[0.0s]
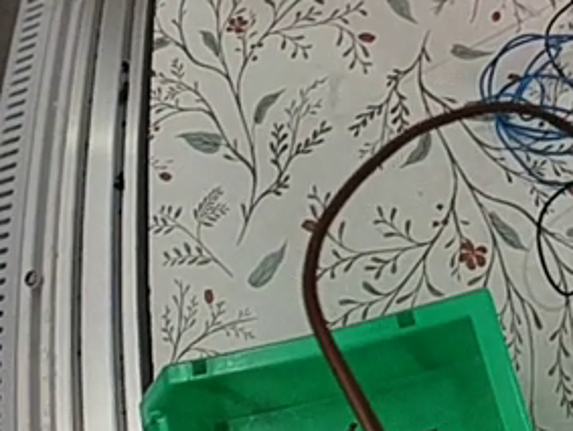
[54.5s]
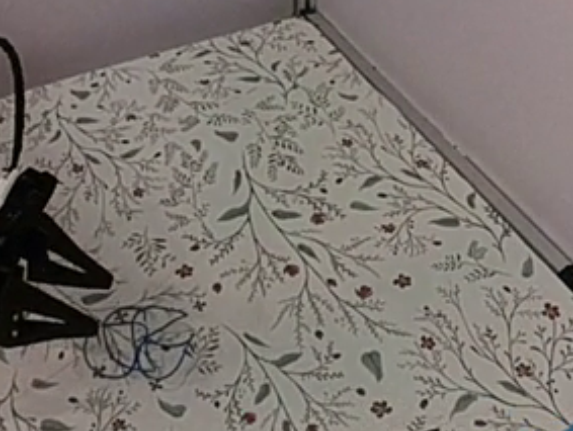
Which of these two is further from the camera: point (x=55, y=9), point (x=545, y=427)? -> point (x=55, y=9)
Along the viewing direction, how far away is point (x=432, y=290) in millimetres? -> 649 mm
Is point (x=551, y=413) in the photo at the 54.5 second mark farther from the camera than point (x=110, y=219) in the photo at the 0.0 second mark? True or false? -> true
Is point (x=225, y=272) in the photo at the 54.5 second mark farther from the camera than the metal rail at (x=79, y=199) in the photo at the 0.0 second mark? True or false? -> true
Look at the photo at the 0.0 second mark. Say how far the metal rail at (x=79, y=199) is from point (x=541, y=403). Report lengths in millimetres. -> 307 mm
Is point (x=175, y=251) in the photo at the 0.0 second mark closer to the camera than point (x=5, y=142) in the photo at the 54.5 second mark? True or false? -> true
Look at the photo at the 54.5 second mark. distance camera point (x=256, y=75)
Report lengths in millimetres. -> 910 mm
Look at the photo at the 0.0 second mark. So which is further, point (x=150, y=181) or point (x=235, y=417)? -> point (x=150, y=181)
